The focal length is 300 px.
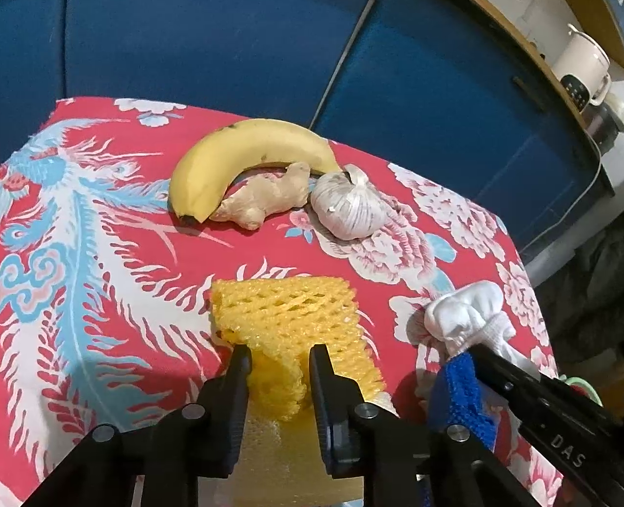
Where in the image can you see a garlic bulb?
(347, 205)

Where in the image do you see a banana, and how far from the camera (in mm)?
(240,156), 188 mm

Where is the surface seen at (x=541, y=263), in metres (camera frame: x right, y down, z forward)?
(1.060, 0.022, 1.092)

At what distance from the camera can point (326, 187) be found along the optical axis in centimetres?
20.0

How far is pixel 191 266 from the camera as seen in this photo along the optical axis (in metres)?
0.156

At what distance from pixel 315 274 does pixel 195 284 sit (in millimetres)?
73

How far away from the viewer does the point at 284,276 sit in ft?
0.577

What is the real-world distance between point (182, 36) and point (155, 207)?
0.879ft

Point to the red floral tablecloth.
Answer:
(95, 284)

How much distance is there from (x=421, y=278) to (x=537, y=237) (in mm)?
1067

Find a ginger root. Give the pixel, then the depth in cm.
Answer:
(270,196), 18.5 cm

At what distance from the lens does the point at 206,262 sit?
16.1 centimetres

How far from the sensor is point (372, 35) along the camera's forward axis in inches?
12.86

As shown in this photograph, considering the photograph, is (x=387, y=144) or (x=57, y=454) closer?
(x=57, y=454)

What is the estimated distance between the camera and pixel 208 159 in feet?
0.547

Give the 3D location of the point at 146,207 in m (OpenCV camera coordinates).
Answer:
(-0.102, -0.030, 0.166)

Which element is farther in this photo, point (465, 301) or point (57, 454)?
point (465, 301)

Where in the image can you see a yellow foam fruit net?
[289, 313]

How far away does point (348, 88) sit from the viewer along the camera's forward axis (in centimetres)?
39.5

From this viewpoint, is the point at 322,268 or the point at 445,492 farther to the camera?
the point at 322,268

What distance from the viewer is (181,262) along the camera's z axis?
0.155 m
